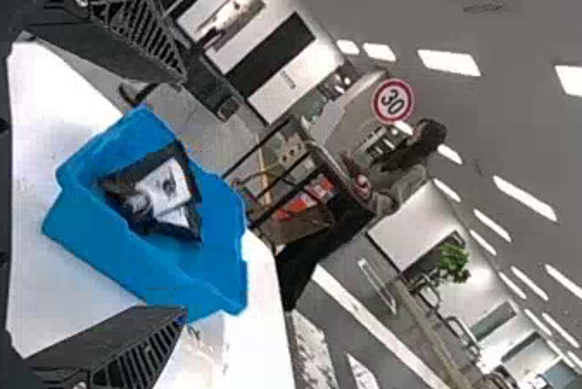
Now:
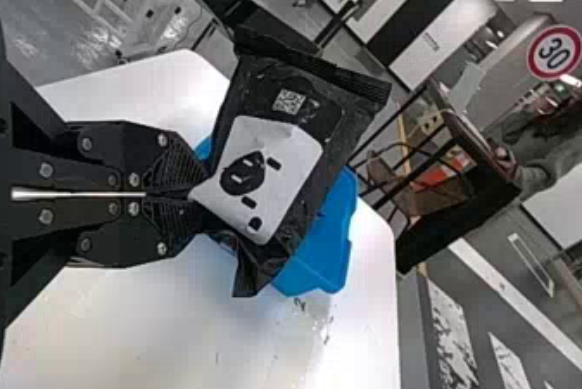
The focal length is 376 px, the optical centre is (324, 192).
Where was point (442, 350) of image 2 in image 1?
[308, 376]
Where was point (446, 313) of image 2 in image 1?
[309, 339]
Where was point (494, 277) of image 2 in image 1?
[348, 300]
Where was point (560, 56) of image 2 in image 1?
[397, 104]
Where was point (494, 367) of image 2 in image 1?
[353, 385]
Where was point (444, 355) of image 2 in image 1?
[310, 381]
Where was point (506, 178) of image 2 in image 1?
[363, 205]
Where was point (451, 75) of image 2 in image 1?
[307, 112]
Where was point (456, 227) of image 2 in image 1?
[320, 253]
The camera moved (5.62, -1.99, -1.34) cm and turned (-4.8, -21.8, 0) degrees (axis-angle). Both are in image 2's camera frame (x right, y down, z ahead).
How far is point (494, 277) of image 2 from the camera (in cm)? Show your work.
Match in image 1: (348, 300)
Lens distortion: small
Without the rotation = (348, 300) rotated by (4.8, 21.8, 0) degrees = (501, 276)
Disparity in x = 501 - 494 = 7 px, too small to triangulate
Depth ≈ 397.3 cm
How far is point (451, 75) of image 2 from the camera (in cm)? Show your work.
Match in image 1: (307, 112)
Lens distortion: small
Without the rotation = (307, 112) rotated by (4.8, 21.8, 0) degrees = (456, 72)
Disparity in x = 456 - 451 = 5 px, too small to triangulate
Depth ≈ 598.8 cm
